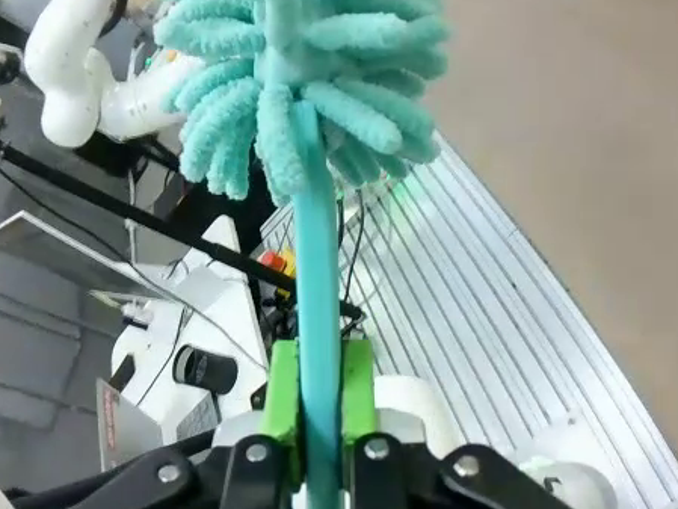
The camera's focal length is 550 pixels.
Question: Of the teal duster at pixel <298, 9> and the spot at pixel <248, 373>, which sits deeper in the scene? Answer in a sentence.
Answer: The spot at pixel <248, 373> is deeper.

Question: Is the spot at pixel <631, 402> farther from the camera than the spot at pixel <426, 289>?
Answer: no

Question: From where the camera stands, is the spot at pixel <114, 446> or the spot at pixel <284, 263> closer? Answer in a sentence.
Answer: It's the spot at pixel <114, 446>.

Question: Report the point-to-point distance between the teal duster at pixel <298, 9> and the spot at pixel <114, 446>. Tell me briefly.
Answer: approx 99.2 centimeters

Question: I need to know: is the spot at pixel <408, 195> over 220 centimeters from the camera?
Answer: no

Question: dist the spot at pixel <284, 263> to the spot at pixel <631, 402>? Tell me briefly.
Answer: Straight line: 71.4 centimeters.

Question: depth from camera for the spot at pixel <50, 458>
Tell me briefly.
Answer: Approximately 318.9 centimeters.

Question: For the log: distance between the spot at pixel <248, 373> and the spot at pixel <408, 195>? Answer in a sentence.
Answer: It's about 44.2 centimeters.

